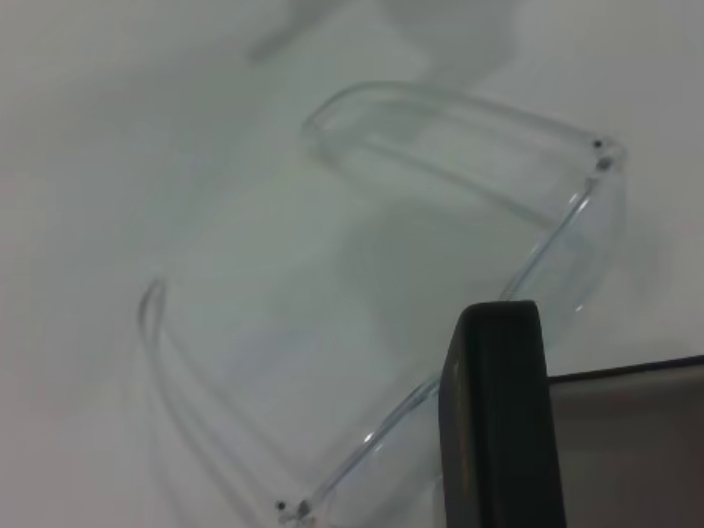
Q: How far does the point at 332,133 lie from the point of view of this shot? Roughly is fine. Tell me briefly.
A: Estimated at 44 cm.
Q: Estimate the true distance between the point at 391,247 and the point at 332,133. Roughly is fine. Tell me briefly.
A: I get 7 cm.
Q: What's the straight distance from the point at 119,505 over to the point at 88,266? Roughly is fine. Tell me briefly.
A: Estimated: 12 cm.
Q: How far is the point at 633,13 to the point at 221,303? Roughly is fine. Tell me briefly.
A: Straight line: 22 cm.
Q: I'm checking: the point at 119,505 further than 22 cm from the camera?
A: Yes
Q: Check whether the point at 88,266 lies at a greater depth than the point at 232,460.
A: Yes
Q: Depth to the point at 221,303, please. Roughly is fine. Tell me briefly.
A: About 43 cm from the camera.
